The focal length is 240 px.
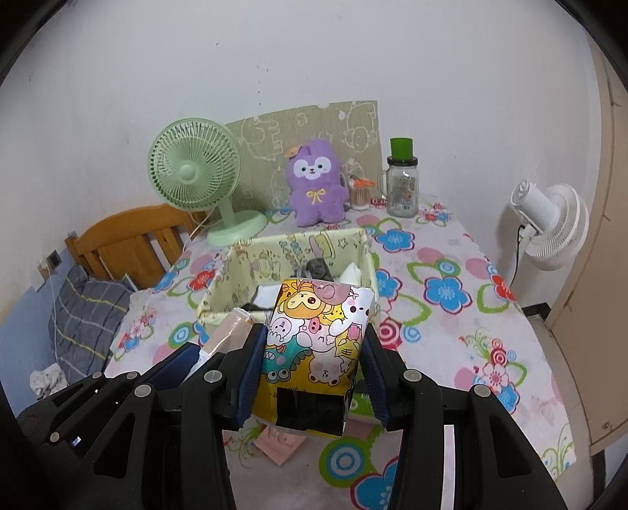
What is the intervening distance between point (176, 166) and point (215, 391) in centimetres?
48.7

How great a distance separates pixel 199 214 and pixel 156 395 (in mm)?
731

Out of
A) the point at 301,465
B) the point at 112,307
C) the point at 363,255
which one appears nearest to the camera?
the point at 301,465

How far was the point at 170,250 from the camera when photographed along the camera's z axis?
0.785 m

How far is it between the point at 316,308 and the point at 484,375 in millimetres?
253

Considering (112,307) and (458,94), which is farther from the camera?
(112,307)

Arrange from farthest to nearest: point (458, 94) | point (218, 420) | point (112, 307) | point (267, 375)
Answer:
point (112, 307), point (458, 94), point (267, 375), point (218, 420)

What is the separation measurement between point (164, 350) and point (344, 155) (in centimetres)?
61.5

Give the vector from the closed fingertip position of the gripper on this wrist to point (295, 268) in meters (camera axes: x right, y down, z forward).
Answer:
(-0.027, -0.037, 0.241)

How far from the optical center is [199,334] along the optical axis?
351mm

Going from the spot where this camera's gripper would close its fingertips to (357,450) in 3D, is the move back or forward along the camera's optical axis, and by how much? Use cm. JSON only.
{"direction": "forward", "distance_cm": 5.9}

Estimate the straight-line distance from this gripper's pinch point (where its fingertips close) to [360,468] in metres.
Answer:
0.169

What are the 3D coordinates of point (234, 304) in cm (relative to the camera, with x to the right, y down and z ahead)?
(-10.6, 4.9, 31.5)

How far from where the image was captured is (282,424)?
9.1 centimetres

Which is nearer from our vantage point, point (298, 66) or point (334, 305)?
point (334, 305)

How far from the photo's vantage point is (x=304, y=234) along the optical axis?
34.2 centimetres

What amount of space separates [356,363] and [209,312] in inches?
7.59

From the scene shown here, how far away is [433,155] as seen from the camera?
569 mm

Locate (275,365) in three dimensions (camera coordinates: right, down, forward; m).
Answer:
(-0.016, 0.043, 0.101)

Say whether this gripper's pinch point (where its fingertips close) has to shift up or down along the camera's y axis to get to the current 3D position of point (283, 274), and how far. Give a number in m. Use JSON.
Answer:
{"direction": "up", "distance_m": 0.028}

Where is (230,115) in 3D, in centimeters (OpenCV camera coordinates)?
(-22.4, -42.0, 54.0)

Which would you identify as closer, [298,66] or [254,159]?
[298,66]

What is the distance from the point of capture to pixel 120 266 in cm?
85.3

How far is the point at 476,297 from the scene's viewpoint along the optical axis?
0.312 metres

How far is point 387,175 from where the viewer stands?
1.669 feet

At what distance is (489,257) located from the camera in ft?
2.443

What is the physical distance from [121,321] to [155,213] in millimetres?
436
